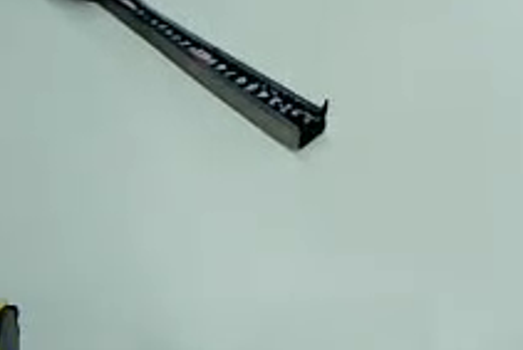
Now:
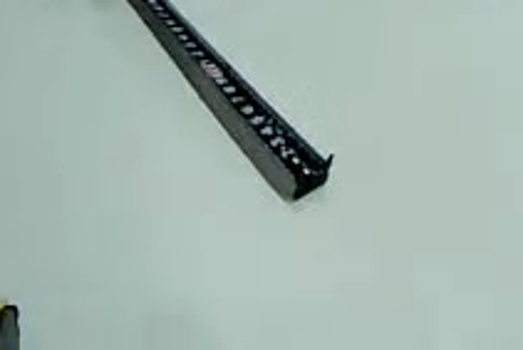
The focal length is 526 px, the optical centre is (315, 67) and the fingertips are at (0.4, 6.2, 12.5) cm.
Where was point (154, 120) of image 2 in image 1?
[149, 105]
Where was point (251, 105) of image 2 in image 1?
[244, 76]
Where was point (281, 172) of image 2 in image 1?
[282, 124]
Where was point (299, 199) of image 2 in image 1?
[302, 147]
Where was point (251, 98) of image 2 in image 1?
[242, 70]
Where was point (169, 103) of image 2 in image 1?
[162, 88]
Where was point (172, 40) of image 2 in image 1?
[157, 37]
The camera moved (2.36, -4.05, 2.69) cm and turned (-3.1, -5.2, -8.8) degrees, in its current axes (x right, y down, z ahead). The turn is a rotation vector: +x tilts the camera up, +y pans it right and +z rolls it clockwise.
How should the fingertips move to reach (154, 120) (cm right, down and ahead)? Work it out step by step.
Match in image 1: (149, 105)
Lens distortion: small
Without the rotation = (149, 105) rotated by (3.1, 5.2, 8.8) degrees = (199, 54)
Parallax in y = 54 − 120 = -66 px
Pixels from centre = 54 − 67 = -13 px
Depth = (focal length × move down − pixels from centre × move ahead) / parallax = (526 × (-4.05) − (-13) × 2.69) / (-66) = (-2130.3 − (-34.97)) / (-66) = -2095.33 / (-66) = 31.7 cm
Right of the camera ≈ -10.1 cm
Down from the camera ≈ 3.3 cm
From the fingertips = (right, down, depth) − fingertips = (-10.1, 3.3, 31.7) − (0.4, 6.2, 12.5) = (-10.5, -2.9, 19.2) cm
If I closed now, would that point be between the fingertips? no
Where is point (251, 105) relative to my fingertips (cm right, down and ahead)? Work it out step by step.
Match in image 1: (244, 76)
Lens distortion: small
Without the rotation = (244, 76) rotated by (3.1, 5.2, 8.8) degrees = (294, 40)
Parallax in y = 40 − 105 = -65 px
Pixels from centre = 40 − 67 = -27 px
Depth = (focal length × move down − pixels from centre × move ahead) / parallax = (526 × (-4.05) − (-27) × 2.69) / (-65) = (-2130.3 − (-72.63)) / (-65) = -2057.67 / (-65) = 31.7 cm
Right of the camera = (x − centre x) × depth / focal length = (251 − 315) × 31.7 / 526 = -3.9 cm
Down from the camera = (y − centre y) × depth / focal length = (105 − 67) × 31.7 / 526 = 2.3 cm
From the fingertips = (right, down, depth) − fingertips = (-3.9, 2.3, 31.7) − (0.4, 6.2, 12.5) = (-4.3, -3.9, 19.2) cm
If I closed now, would that point be between the fingertips? no
